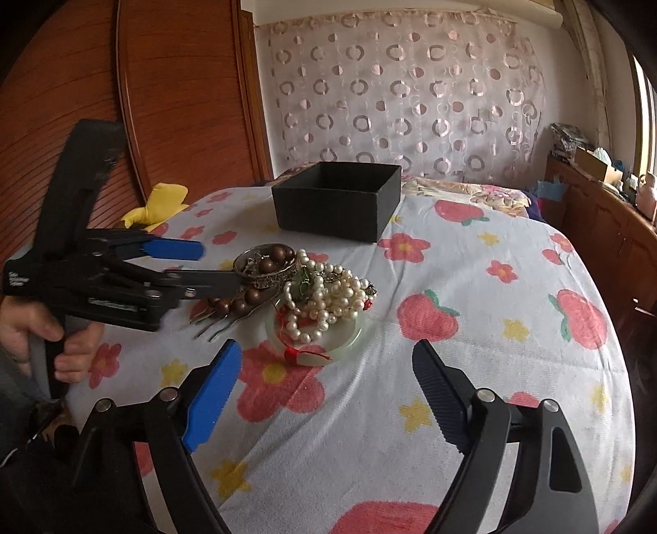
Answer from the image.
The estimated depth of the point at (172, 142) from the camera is 757 mm.
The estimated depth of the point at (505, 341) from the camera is 148 mm.
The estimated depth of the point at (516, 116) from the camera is 1195 mm.
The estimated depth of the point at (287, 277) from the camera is 201 mm.
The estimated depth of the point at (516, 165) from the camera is 1428 mm.
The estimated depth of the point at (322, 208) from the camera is 261 mm.
